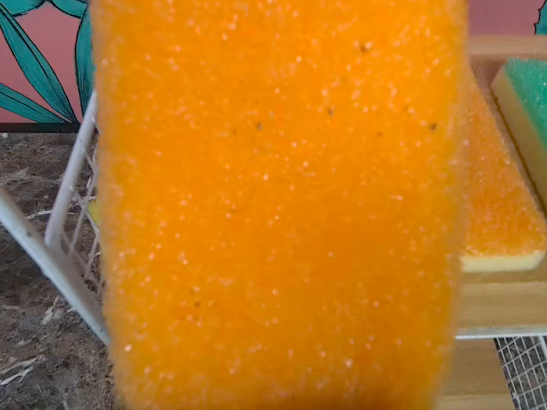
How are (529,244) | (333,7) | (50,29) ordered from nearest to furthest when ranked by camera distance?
1. (333,7)
2. (529,244)
3. (50,29)

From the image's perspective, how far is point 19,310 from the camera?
41.8cm

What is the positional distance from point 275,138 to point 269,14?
0.019 m

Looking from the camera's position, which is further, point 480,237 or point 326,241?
point 480,237

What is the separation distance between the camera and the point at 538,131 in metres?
0.193

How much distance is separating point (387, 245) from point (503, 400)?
39.5 cm

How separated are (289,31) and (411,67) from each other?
0.021 metres

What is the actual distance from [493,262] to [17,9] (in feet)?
1.733

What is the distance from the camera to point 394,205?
0.069 metres

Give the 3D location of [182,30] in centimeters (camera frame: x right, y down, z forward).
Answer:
(-1.4, -2.6, 6.3)

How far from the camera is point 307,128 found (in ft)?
0.218

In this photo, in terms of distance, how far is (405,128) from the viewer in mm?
66

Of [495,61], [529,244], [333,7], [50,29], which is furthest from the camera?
[50,29]

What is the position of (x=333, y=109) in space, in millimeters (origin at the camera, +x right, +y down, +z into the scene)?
(10, -15, 66)

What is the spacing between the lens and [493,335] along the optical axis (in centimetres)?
16.7

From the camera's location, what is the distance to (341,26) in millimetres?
63

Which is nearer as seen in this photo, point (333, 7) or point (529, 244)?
point (333, 7)

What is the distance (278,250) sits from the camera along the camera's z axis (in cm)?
7.0

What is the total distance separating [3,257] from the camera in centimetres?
44.9

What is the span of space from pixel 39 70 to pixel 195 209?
553 millimetres

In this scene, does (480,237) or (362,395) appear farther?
(480,237)

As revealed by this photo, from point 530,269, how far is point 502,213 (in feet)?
0.094

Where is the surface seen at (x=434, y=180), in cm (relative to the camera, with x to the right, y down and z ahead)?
(2.8, -0.4, 6.8)
